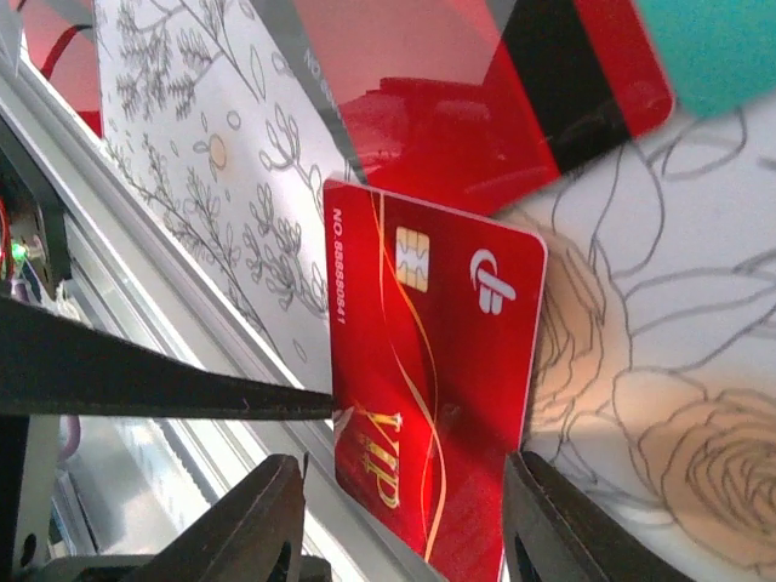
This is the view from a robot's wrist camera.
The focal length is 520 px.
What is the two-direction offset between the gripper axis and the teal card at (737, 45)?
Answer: Move 3.5 centimetres to the right and 7.2 centimetres up.
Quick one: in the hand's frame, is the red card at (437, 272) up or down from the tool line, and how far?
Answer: Moving 3.5 centimetres up aligns it.
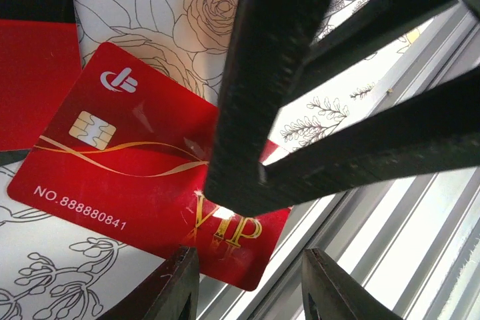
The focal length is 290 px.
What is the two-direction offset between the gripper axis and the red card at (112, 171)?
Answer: Move 4.4 centimetres to the left and 3.0 centimetres up.
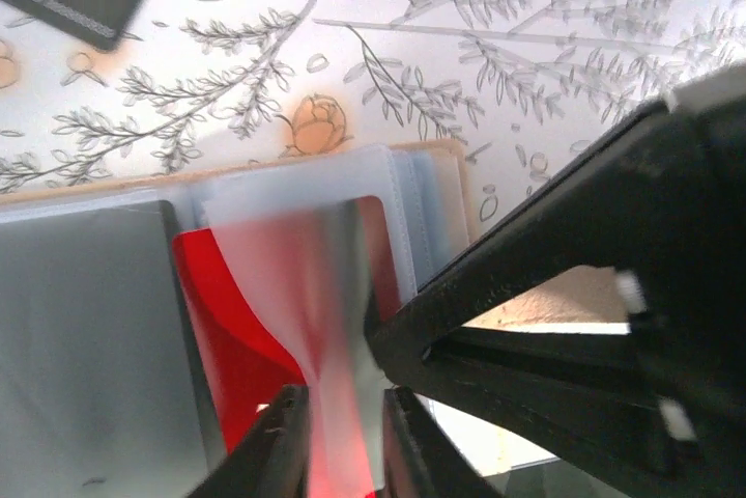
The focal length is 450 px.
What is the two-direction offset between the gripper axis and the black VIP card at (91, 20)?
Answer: Move 7.6 centimetres to the left and 7.7 centimetres up.
